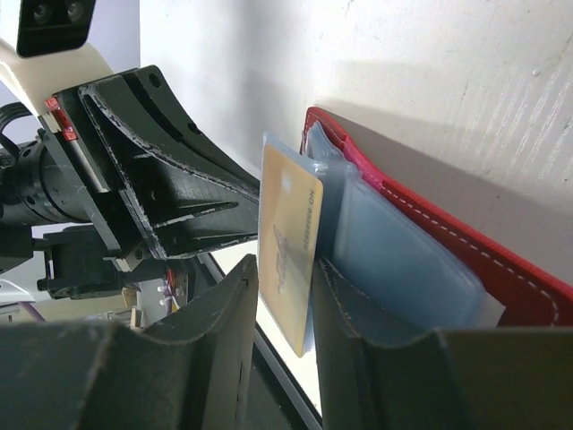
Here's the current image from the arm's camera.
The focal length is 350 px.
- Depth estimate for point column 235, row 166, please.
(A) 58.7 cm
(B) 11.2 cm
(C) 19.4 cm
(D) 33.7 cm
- C
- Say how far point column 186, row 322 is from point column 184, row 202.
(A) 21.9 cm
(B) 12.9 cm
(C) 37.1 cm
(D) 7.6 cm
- B
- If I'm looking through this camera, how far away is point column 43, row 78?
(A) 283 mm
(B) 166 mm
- B
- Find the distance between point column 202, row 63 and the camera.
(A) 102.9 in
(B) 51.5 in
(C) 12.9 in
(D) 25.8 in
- C
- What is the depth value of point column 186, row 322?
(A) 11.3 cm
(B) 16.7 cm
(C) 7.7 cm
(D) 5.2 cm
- C
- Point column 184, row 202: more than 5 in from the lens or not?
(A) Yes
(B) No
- A
